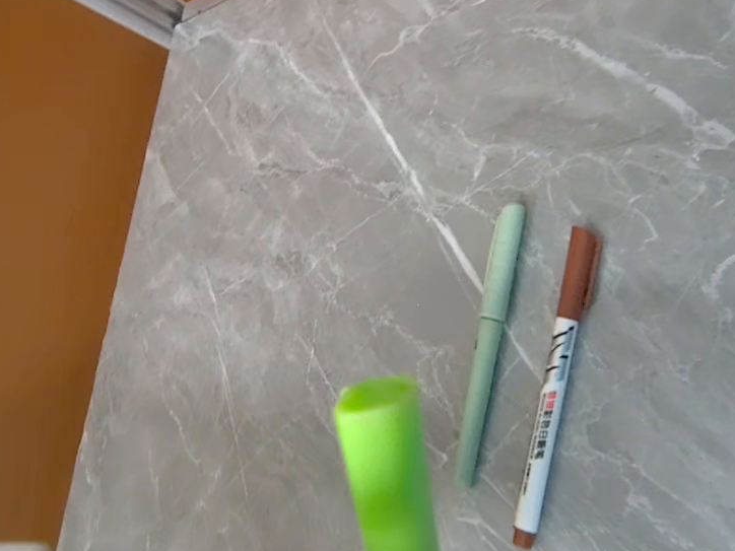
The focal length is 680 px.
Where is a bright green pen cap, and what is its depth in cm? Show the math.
Location: (378, 415)
Edges: (358, 517), (431, 507)
Size in pixels = √((431 − 358)² + (517 − 507)²) = 74 px
Real size ≈ 1.1 cm
Depth = focal length × real size / size in pixels = 680 × 1.1 / 74 = 10.1 cm
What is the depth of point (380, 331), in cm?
41.6
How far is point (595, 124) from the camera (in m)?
0.345
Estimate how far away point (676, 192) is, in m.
0.307
